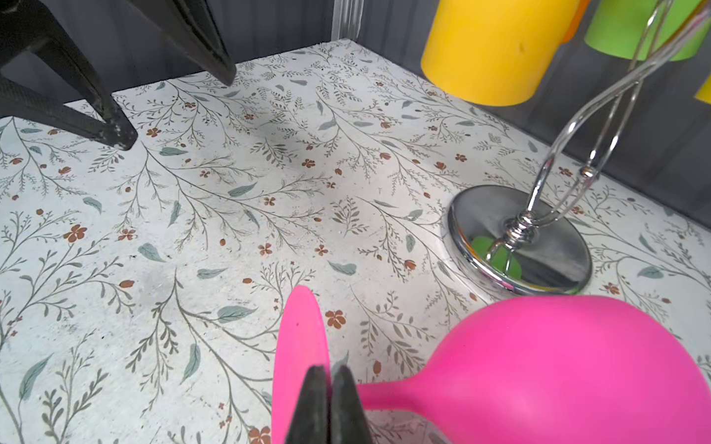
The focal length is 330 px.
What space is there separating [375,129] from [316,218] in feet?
0.631

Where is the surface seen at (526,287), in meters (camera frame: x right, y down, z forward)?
(0.151, 0.054, 0.318)

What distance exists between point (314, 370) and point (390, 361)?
19.7cm

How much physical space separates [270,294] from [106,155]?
268 mm

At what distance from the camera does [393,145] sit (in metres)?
0.469

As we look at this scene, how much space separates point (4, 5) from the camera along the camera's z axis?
131 mm

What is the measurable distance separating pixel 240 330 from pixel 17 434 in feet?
0.466

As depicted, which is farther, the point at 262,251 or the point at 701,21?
the point at 262,251

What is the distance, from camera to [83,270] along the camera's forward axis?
0.276 m

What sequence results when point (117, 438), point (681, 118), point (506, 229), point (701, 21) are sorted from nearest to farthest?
point (701, 21)
point (117, 438)
point (506, 229)
point (681, 118)

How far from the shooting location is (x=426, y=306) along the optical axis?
310 millimetres

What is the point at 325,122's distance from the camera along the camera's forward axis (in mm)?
482

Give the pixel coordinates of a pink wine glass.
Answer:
[567,394]

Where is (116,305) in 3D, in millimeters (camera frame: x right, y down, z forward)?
(-196, 63, 262)

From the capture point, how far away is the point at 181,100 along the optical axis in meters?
0.463

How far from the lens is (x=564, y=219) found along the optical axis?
1.257ft

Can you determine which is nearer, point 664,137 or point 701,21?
point 701,21

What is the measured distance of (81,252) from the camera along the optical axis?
286 mm
